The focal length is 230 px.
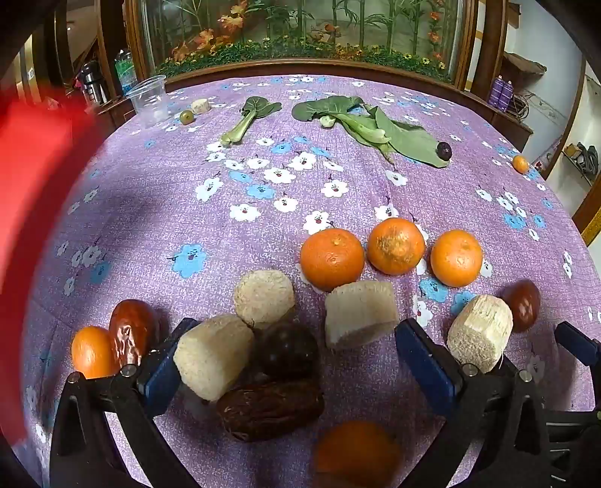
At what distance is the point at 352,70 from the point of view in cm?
85.6

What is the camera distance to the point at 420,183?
0.187 m

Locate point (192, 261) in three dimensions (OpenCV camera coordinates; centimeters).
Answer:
(-6.8, 0.5, 13.7)

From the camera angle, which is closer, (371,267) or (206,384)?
(206,384)

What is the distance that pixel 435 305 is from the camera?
0.119 m

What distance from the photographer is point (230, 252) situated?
0.464 feet

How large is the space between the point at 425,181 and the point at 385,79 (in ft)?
3.654

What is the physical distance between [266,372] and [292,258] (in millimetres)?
69

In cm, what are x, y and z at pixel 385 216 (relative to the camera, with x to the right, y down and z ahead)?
(6.2, -2.7, 15.8)

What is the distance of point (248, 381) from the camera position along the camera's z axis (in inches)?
3.79

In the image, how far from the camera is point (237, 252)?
0.141m

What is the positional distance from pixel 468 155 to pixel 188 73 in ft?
4.312

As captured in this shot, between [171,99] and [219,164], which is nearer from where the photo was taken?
[219,164]

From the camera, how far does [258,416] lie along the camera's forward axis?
6.7 cm

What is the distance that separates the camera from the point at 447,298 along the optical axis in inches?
4.77

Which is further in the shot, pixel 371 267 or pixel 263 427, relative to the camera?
pixel 371 267

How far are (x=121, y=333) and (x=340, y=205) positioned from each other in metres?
0.160

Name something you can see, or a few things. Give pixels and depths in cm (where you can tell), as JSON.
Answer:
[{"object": "dark round fruit", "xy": [289, 349], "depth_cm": 8.5}, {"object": "red sleeve", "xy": [30, 188]}, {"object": "blurred orange", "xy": [357, 454]}, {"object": "plastic cup", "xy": [150, 100], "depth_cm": 26.7}, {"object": "red date", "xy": [271, 409], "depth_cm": 6.9}, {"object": "green fruit", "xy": [187, 117], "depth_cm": 27.2}]
